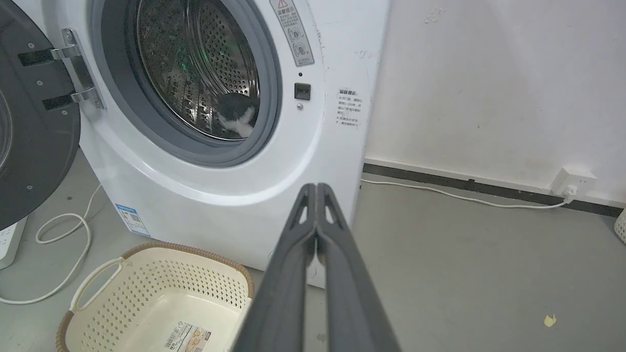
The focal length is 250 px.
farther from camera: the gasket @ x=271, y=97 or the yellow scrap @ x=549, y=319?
the yellow scrap

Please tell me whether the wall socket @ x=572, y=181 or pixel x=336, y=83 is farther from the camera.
the wall socket @ x=572, y=181

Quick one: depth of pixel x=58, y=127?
approx. 41.9 cm

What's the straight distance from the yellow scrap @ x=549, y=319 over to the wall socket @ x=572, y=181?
approx. 47.4 cm

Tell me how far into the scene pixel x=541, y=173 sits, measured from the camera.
approx. 81.6 cm

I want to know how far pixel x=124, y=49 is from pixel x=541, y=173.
approx. 118.6 cm

